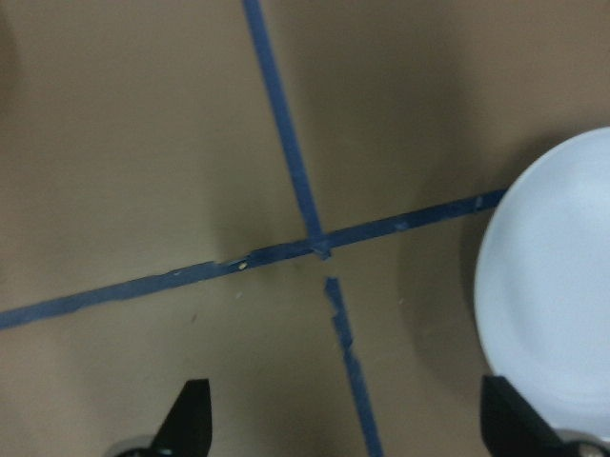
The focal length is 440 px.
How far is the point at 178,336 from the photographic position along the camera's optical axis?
259 millimetres

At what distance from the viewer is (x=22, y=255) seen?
9.63 inches

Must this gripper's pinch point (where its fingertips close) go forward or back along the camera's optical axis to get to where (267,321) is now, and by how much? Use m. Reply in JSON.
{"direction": "forward", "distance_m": 0.106}

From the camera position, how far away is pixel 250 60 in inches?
10.00

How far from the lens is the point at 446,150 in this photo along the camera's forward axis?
27.3cm

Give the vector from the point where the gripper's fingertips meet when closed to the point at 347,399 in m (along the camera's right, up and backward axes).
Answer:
(0.012, -0.048, -0.116)

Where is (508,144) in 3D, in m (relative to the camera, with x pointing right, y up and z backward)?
(0.127, 0.054, -0.279)

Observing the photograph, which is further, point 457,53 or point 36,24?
point 457,53

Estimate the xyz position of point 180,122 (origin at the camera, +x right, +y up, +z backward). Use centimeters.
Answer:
(-7.2, 6.1, -25.1)

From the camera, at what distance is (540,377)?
28.5cm

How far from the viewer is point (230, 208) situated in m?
0.26

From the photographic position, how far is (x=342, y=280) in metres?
0.27

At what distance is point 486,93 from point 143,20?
20.7 centimetres

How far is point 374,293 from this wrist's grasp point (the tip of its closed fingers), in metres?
0.12

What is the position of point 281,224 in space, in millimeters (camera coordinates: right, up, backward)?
(-15, 4, -263)

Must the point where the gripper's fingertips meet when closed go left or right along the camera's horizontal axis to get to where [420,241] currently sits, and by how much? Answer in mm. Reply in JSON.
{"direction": "right", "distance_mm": 58}

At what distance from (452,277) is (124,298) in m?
0.20

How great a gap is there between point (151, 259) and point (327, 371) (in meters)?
0.13

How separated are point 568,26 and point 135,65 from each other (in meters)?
0.27

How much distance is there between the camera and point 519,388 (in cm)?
27.6

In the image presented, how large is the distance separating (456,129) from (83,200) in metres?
0.22

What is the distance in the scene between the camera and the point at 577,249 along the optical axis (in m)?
0.29

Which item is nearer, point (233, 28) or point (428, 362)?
point (233, 28)

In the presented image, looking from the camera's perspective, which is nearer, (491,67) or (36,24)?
(36,24)

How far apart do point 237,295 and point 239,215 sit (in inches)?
1.87
